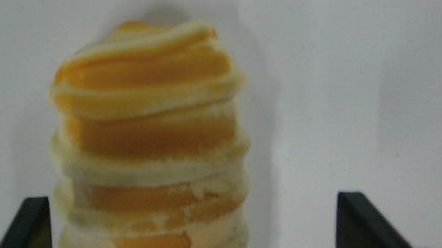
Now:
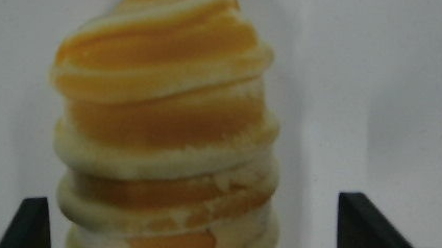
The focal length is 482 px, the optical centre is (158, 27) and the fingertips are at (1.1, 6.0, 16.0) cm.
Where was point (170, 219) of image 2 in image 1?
[151, 222]
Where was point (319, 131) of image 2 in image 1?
[287, 146]
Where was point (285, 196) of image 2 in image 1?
[254, 203]
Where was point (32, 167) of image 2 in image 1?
[29, 173]
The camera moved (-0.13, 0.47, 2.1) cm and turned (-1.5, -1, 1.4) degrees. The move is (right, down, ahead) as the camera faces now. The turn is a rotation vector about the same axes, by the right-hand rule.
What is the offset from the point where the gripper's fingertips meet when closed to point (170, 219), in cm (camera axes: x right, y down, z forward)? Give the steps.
Same point in image 1: (151, 222)
Lens distortion: small, but there's too little parallax to triangulate reliably
Depth by eye ≈ 12.9 cm
Right of the camera = (x - centre x) · depth / focal length = (170 - 158) · 12.9 / 482 = 0.3 cm
Down from the camera = (y - centre y) · depth / focal length = (219 - 27) · 12.9 / 482 = 5.1 cm
From the fingertips = (right, down, depth) - fingertips = (0.3, 5.1, 12.9) - (1.1, 6.0, 16.0) = (-0.8, -0.9, -3.1) cm
Between the fingers? maybe
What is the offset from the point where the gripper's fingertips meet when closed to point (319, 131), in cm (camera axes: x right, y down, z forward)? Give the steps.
Same point in image 1: (287, 146)
Lens distortion: small
With the camera's turn undone = (287, 146) rotated by (1.5, 1, -1.4) degrees = (298, 130)
Disparity in x = 298 - 319 = -21 px
Pixels from centre = 298 - 158 = 140 px
Depth = (focal length · move right - pixels from centre · move ahead) / disparity = (482 · (-0.13) - 140 · 2.1) / (-21) = (-62.66 - 294) / (-21) = -356.66 / (-21) = 17.0 cm
Right of the camera = (x - centre x) · depth / focal length = (319 - 158) · 17.0 / 482 = 5.7 cm
Down from the camera = (y - centre y) · depth / focal length = (131 - 27) · 17.0 / 482 = 3.7 cm
From the fingertips = (right, down, depth) - fingertips = (5.7, 3.7, 17.0) - (1.1, 6.0, 16.0) = (4.6, -2.3, 1.0) cm
Between the fingers? no
